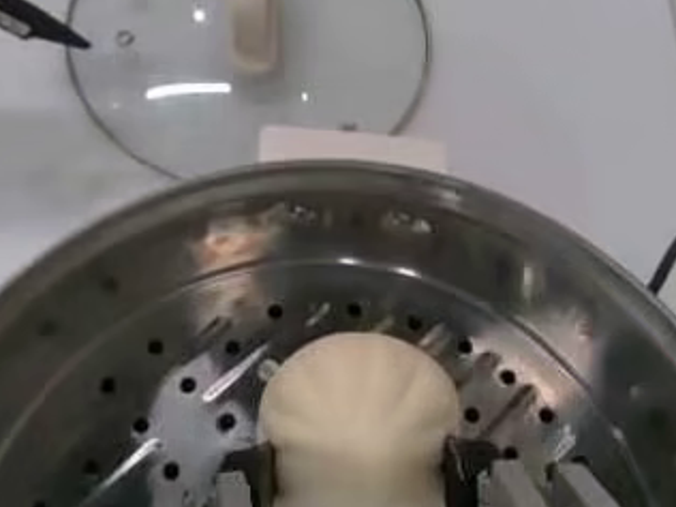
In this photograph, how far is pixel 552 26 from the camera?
60.1 centimetres

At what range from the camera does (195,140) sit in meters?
0.513

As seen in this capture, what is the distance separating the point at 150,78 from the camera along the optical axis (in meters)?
0.535

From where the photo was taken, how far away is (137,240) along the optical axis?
0.844 feet

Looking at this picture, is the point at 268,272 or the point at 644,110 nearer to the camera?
the point at 268,272

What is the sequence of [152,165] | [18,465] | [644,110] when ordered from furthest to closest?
[644,110] > [152,165] > [18,465]

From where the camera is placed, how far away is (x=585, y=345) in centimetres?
27.0

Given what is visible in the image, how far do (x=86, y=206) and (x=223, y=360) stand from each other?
25.1 cm

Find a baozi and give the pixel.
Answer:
(360, 424)

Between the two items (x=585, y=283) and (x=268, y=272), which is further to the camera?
(x=268, y=272)

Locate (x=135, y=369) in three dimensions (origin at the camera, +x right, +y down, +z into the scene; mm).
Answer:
(-81, 46, 277)

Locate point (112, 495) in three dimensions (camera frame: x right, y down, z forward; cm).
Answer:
(-8.8, 9.4, 26.8)

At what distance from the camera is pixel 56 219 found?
0.484 m

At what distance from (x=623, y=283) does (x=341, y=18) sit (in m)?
0.384

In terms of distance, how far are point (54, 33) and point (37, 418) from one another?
0.268 metres

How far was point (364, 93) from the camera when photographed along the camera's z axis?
54.4cm

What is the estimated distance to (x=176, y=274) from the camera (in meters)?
0.275

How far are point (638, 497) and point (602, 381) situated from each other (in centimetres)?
4.8
